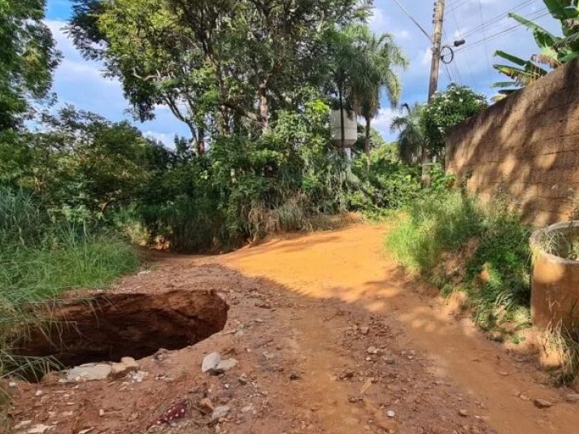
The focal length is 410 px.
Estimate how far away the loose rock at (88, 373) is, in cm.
318.9
